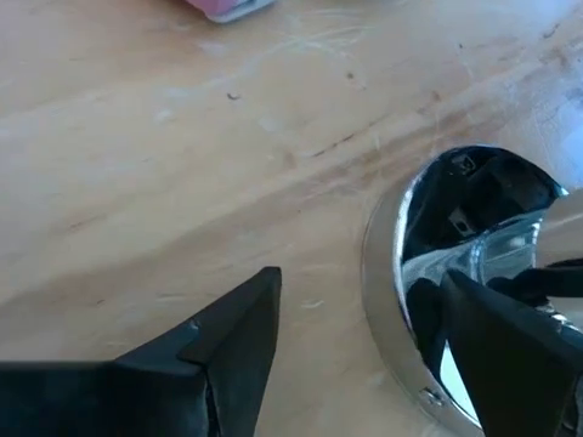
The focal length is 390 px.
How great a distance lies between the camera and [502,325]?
0.07 m

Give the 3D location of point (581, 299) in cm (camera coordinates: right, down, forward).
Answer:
(7.3, 2.0, 9.3)

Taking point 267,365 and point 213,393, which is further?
point 267,365

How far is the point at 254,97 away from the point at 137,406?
0.379ft

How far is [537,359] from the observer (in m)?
0.06

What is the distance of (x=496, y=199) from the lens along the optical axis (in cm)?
13.5

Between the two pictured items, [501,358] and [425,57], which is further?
[425,57]

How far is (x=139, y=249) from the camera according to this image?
0.11 meters

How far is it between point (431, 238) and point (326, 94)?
2.65 inches

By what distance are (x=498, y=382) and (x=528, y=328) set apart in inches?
0.54

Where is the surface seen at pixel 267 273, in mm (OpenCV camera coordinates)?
(-6, 15, 104)

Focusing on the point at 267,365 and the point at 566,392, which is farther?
the point at 267,365

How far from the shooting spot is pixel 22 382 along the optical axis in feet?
0.12

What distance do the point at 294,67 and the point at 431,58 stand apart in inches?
2.70

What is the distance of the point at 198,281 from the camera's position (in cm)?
11.6

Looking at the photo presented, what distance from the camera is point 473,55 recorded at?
0.601 feet

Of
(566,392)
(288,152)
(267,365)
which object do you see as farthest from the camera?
(288,152)

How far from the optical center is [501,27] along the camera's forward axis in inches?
7.75

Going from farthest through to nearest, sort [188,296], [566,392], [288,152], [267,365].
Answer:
[288,152], [188,296], [267,365], [566,392]

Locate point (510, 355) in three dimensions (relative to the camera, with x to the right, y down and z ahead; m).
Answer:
(0.040, 0.025, 0.069)

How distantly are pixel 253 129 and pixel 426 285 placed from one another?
0.08 meters

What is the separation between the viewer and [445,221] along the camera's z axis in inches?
5.11

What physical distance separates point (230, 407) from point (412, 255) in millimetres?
76
